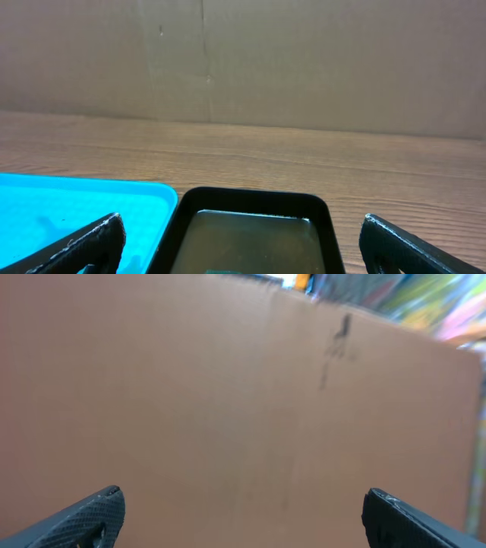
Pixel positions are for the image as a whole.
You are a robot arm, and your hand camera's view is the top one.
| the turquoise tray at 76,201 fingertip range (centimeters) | 38 |
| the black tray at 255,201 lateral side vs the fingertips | right |
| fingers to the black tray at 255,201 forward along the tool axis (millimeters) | 201 |
